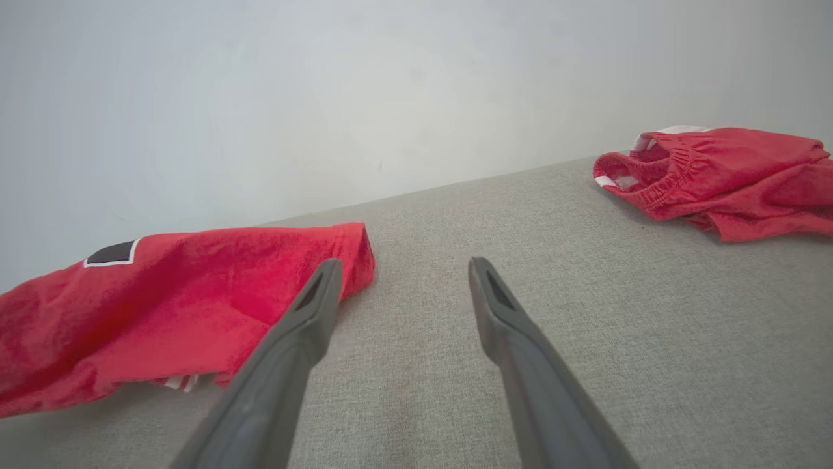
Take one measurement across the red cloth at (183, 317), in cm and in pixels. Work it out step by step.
Physical size ~ 8.8 cm
Edge pixels: (171, 234), (192, 374)
Size in pixels = sqrt((192 - 171)**2 + (374 - 234)**2) = 142 px
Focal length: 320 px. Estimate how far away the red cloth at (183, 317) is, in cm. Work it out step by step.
Distance = focal length * physical size / size in pixels = 320 * 8.8 / 142 = 19.8 cm
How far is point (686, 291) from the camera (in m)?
0.195
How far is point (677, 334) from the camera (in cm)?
17.4
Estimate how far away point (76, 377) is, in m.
0.182
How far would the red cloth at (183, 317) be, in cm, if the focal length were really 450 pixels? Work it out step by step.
Distance = focal length * physical size / size in pixels = 450 * 8.8 / 142 = 27.9 cm
